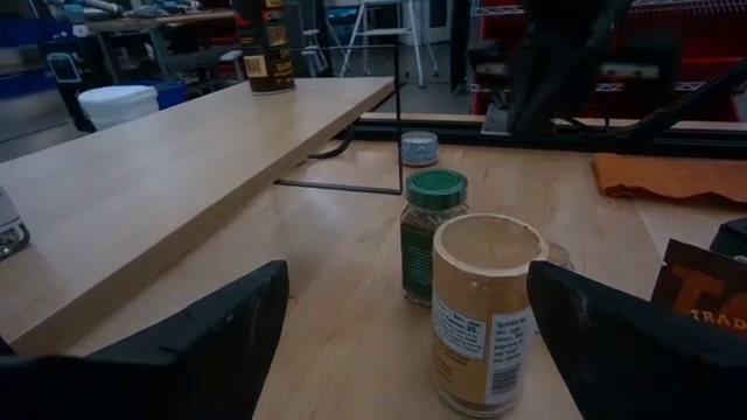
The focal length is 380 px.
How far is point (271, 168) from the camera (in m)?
0.225
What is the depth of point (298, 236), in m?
0.438
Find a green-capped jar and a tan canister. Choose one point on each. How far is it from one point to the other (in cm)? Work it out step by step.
Green-capped jar: pixel (437, 186), depth ~ 27.5 cm
Tan canister: pixel (488, 245), depth ~ 21.4 cm
Difference in the image plane ~ 4.3 cm
Depth difference = 27.5 - 21.4 = 6.1 cm
Distance = sqrt(difference in the image plane**2 + depth difference**2) = sqrt(4.3**2 + 6.1**2) = 7.5 cm
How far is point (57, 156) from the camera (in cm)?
26.2
